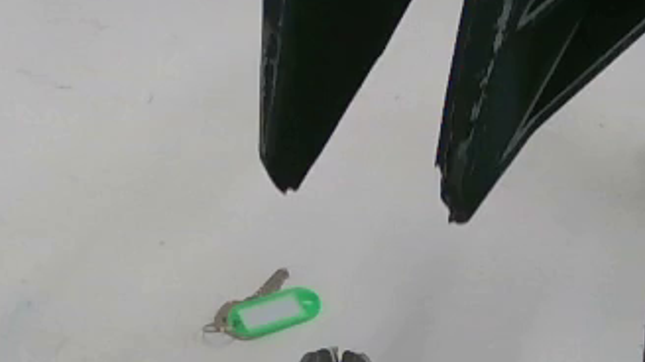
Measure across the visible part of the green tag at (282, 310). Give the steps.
Real size ≈ 4.7 cm
Opposite edges: (229, 325), (319, 300)
Size in the image = √((319 − 229)² + (325 − 300)²) = 93 px
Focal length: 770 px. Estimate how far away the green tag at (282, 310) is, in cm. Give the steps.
Depth = focal length × real size / size in the image = 770 × 4.7 / 93 = 38.9 cm
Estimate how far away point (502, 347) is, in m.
0.377
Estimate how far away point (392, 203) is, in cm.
45.7
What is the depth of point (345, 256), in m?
0.422
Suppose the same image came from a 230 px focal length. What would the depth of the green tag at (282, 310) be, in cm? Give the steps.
Depth = focal length × real size / size in the image = 230 × 4.7 / 93 = 11.6 cm
